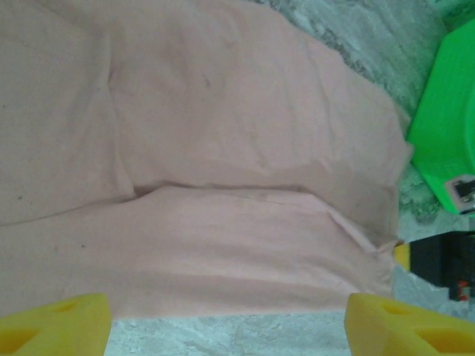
Side offset from my fingertips to the t-shirt at (203, 240) (m)?
Answer:
left 0.021m
Given the gripper's current pointing direction, how far ahead of the fingertips is the t-shirt at (203, 240) (m)?
Answer:
about 0.171m
